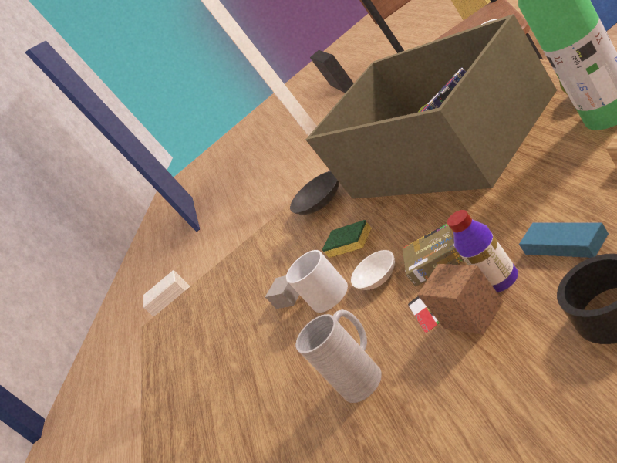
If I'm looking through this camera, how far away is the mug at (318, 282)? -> 113.1 centimetres
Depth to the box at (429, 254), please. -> 103.2 centimetres
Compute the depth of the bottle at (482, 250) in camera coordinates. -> 87.6 centimetres
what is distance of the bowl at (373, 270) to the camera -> 114.9 centimetres
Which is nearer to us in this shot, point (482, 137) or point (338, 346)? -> point (338, 346)
